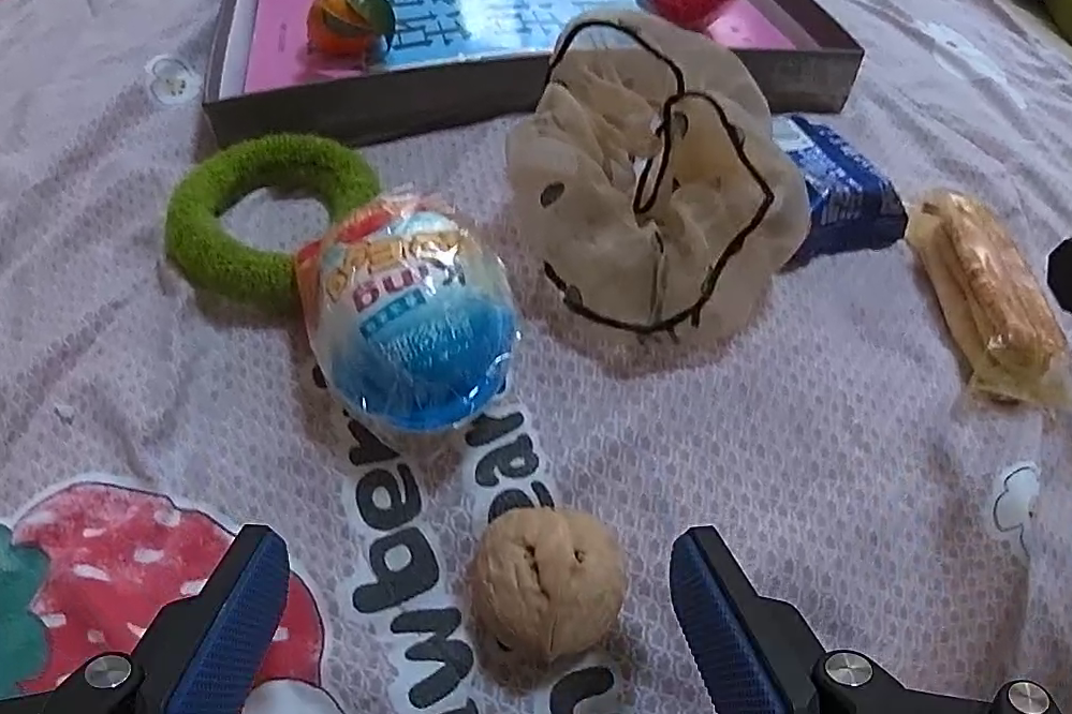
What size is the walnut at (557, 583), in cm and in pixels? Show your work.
Actual size ~ 3.2 cm
Edges: (471, 583), (626, 583)
Size in pixels = 626 - 471 = 155 px
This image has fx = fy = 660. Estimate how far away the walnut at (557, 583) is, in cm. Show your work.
Distance from the camera = focal length * actual size / size in pixels = 660 * 3.2 / 155 = 13.6 cm
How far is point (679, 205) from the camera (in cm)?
17.9
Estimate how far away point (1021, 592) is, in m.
0.13
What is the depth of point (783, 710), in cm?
6.9
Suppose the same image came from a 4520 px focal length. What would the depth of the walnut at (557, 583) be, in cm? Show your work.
Distance from the camera = focal length * actual size / size in pixels = 4520 * 3.2 / 155 = 93.3 cm
